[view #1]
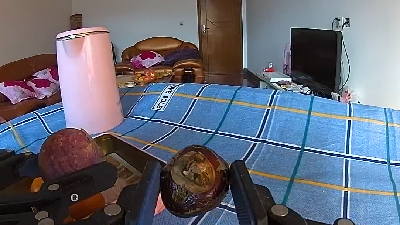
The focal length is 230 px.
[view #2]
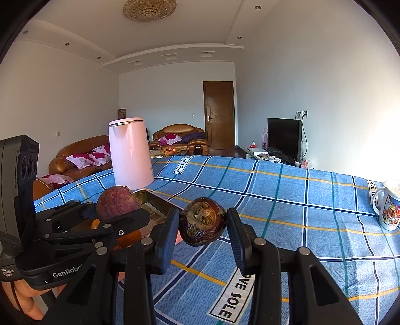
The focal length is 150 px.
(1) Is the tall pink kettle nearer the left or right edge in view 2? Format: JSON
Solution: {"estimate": "left"}
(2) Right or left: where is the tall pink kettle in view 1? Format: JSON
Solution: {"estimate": "left"}
